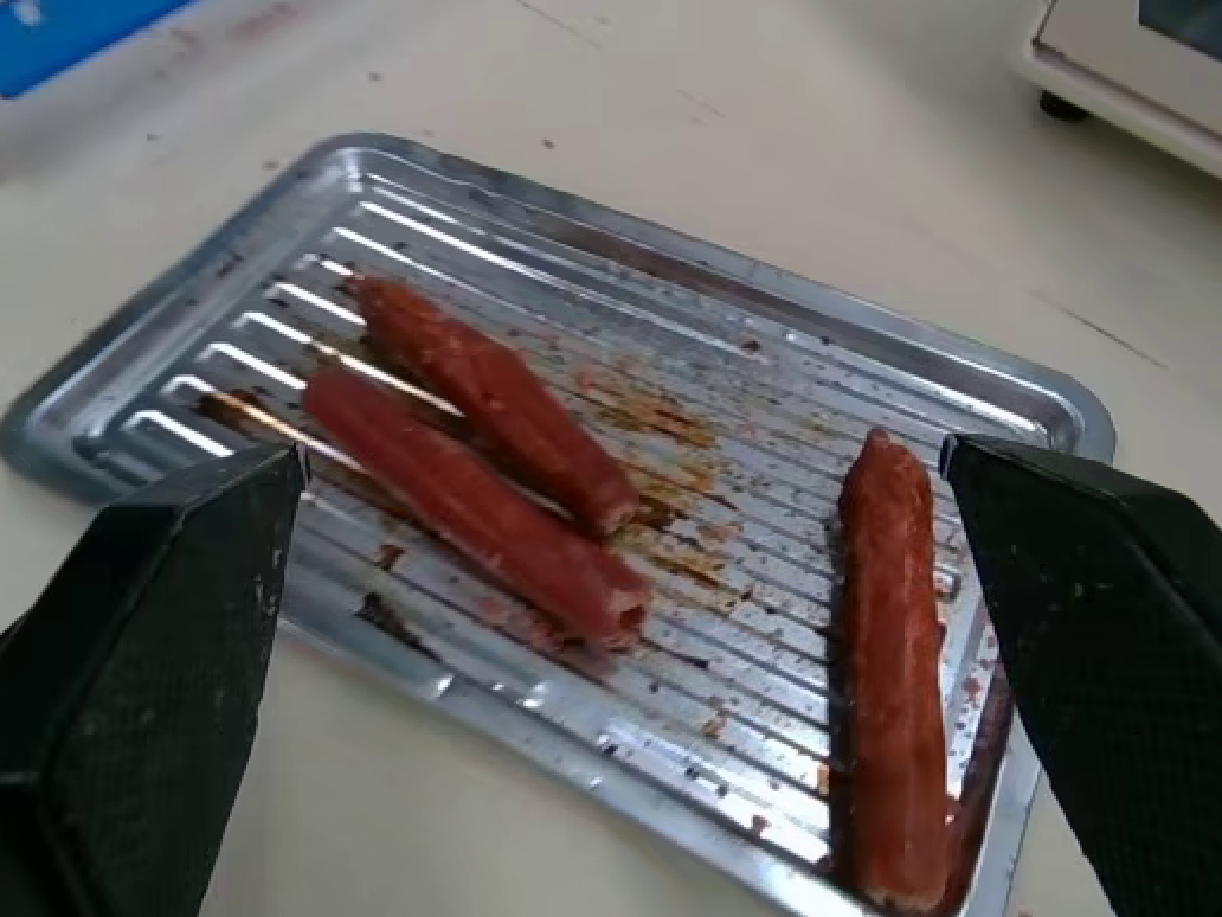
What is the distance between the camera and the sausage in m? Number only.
0.177
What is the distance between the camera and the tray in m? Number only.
0.255
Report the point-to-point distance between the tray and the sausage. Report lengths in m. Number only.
0.178
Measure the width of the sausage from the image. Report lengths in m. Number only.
0.017
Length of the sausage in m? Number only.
0.096
